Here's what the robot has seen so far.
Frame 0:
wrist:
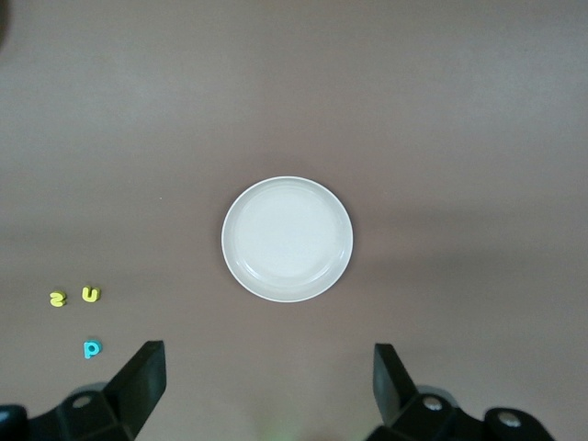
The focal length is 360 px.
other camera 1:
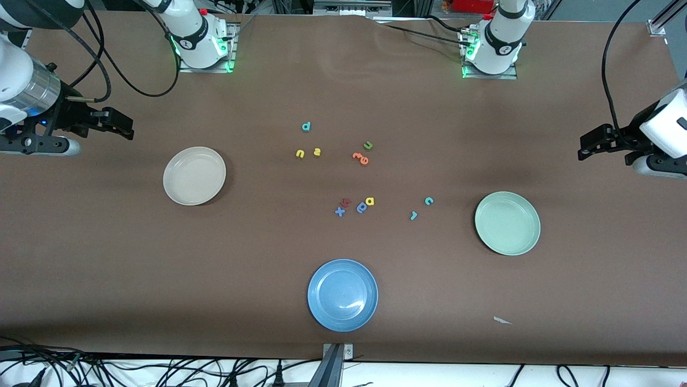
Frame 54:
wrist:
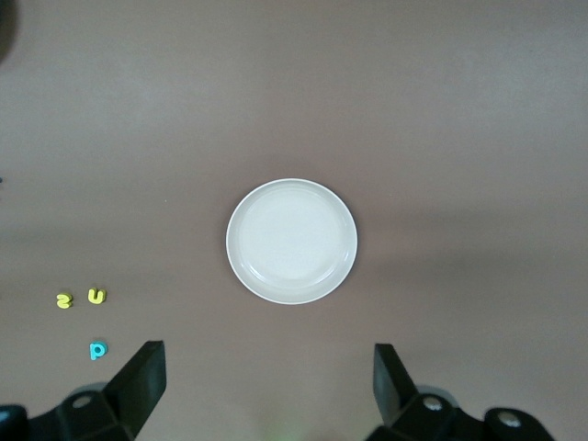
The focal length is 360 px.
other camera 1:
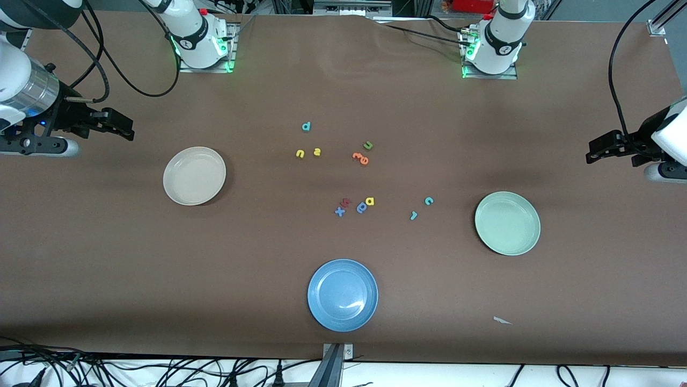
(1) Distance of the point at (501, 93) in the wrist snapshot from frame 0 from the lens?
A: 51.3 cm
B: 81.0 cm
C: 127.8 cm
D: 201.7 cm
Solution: A
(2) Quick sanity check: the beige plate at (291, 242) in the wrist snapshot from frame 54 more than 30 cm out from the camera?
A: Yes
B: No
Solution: A
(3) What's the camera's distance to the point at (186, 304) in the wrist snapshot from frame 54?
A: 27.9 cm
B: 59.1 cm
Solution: B
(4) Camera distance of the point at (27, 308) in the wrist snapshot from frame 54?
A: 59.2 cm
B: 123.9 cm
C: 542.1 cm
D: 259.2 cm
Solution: A
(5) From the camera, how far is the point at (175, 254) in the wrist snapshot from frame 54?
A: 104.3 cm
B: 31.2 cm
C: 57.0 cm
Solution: C
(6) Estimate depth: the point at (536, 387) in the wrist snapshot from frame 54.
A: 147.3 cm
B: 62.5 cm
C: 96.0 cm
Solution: B
